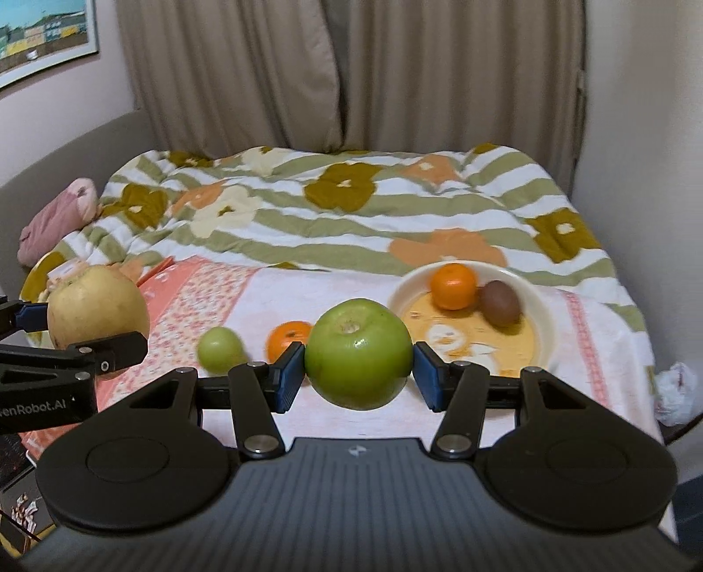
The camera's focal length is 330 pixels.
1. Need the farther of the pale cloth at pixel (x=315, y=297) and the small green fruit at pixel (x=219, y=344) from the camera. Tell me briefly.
The pale cloth is the more distant one.
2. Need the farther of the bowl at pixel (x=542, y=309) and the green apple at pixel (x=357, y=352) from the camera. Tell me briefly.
The bowl is the more distant one.
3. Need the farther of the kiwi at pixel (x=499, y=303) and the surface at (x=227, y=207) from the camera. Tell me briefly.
The surface at (x=227, y=207) is the more distant one.
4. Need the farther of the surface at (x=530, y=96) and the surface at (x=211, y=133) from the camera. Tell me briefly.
The surface at (x=211, y=133) is the more distant one.
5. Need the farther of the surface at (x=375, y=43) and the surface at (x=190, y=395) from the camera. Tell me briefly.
The surface at (x=375, y=43) is the more distant one.
